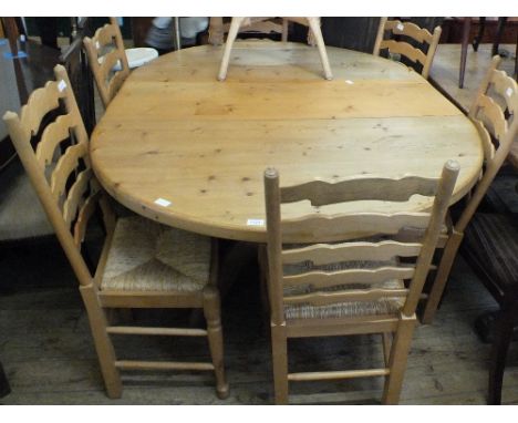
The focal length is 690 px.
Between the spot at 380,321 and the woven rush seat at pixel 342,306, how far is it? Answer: 12 cm.
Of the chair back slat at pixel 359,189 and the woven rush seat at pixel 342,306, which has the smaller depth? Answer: The chair back slat.
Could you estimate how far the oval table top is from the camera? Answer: 230 cm.
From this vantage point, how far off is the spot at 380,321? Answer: 202 cm.
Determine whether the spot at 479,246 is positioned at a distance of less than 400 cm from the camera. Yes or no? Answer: Yes.
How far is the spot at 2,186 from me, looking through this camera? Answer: 244 cm.
